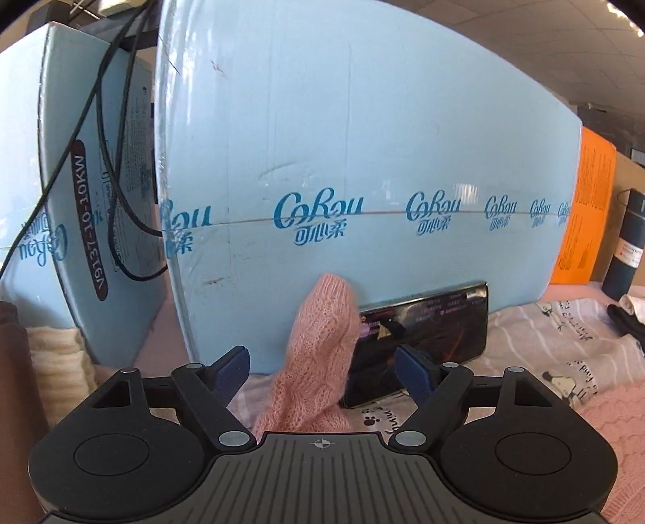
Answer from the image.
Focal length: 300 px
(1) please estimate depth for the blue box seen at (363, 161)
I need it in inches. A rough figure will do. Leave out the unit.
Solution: 6
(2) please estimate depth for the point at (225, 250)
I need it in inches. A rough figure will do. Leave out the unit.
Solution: 6
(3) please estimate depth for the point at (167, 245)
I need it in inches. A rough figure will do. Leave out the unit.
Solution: 6
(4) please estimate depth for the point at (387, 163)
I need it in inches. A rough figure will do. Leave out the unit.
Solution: 7
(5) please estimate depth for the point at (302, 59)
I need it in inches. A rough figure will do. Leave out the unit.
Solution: 5
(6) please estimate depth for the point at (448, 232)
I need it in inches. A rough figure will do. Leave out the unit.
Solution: 8
